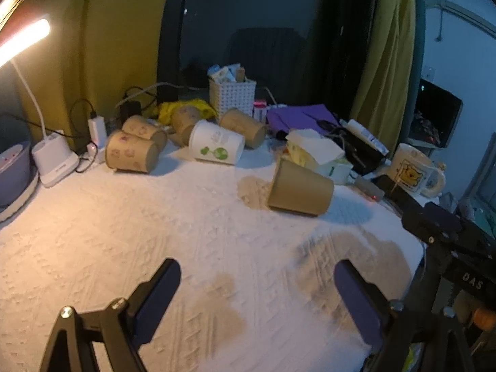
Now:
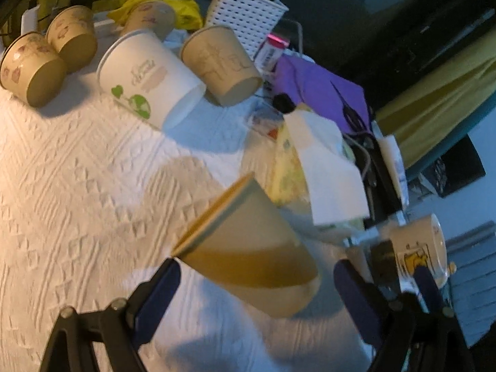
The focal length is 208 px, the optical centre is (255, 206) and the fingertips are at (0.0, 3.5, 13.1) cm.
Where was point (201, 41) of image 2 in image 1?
[228, 119]
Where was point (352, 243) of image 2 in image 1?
[355, 178]
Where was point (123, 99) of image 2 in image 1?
[209, 153]
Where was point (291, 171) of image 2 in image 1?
[300, 154]
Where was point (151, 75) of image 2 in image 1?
[222, 137]
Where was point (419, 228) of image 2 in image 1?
[397, 155]
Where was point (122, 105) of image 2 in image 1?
[204, 159]
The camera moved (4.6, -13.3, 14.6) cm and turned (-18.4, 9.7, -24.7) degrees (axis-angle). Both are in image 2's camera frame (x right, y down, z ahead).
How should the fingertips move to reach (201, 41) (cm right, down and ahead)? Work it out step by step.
In image 1: (228, 119)
Lens distortion: too large to triangulate
Depth by eye ≈ 16.2 cm
Right of the camera ≈ -5.7 cm
Down from the camera ≈ -17.2 cm
Offset = (right, down, depth) − fingertips = (-5.7, -17.2, 16.2) − (0.0, 3.5, 13.1) = (-5.7, -20.7, 3.1) cm
If I closed now, would that point be between the fingertips? no
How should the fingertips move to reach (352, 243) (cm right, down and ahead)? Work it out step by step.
In image 1: (355, 178)
Lens distortion: small
Corrected for the turn = (355, 178) rotated by (18.4, -9.7, 24.7) degrees = (337, 150)
Shift in y = 150 − 243 = -93 px
Pixels from centre = 150 − 206 = -56 px
Depth = (focal length × move down − pixels from centre × move ahead) ÷ shift = (208 × (-13.3) − (-56) × 14.6) ÷ (-93) = (-2766.4 − (-817.6)) ÷ (-93) = -1948.8 ÷ (-93) = 21.0 cm
Right of the camera ≈ 10.7 cm
Down from the camera ≈ 4.2 cm
Offset = (right, down, depth) − fingertips = (10.7, 4.2, 21.0) − (0.0, 3.5, 13.1) = (10.7, 0.7, 7.9) cm
If I closed now, would that point be between the fingertips? no
